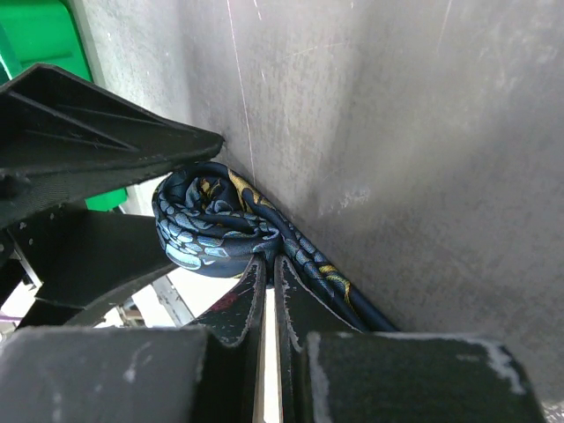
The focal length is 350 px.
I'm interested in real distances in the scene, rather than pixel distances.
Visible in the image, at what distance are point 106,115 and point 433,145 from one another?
0.13 metres

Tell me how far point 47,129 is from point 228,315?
11.0cm

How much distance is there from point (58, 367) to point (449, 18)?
8.1 cm

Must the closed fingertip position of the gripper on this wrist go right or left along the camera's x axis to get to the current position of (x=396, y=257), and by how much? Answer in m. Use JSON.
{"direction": "right", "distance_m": 0.037}

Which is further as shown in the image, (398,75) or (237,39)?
(237,39)

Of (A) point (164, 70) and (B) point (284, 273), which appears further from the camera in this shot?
(A) point (164, 70)

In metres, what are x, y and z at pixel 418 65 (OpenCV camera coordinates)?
(0.029, -0.032, 0.073)

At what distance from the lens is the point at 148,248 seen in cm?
18.5

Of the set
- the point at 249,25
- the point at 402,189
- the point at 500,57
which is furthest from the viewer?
the point at 249,25

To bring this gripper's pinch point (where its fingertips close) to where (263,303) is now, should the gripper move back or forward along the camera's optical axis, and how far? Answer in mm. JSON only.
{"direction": "back", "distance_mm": 56}

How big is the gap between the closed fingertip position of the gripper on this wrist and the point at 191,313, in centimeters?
29.0

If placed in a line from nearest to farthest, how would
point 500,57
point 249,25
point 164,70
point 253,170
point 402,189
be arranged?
point 500,57 < point 402,189 < point 249,25 < point 253,170 < point 164,70

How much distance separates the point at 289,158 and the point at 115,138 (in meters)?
0.07

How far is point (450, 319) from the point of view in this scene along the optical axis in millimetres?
92

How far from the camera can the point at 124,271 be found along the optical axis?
0.17m

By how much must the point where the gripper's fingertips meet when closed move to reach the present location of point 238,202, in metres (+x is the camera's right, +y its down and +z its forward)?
(-0.015, -0.026, 0.003)

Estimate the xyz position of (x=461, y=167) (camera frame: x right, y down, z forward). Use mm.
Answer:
(39, -10, 74)

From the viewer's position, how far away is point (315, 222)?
12.6 cm

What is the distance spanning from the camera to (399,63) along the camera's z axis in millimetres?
76

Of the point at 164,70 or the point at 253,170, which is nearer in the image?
the point at 253,170

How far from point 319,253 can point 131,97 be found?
20.1 cm

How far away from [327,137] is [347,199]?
0.065 feet

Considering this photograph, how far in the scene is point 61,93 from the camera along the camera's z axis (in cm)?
14.5

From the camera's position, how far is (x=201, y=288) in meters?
0.31

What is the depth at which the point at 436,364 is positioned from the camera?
3.3 centimetres

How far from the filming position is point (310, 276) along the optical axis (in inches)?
4.92

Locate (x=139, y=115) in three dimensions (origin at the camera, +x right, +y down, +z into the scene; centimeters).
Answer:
(-6.2, -4.3, 14.9)
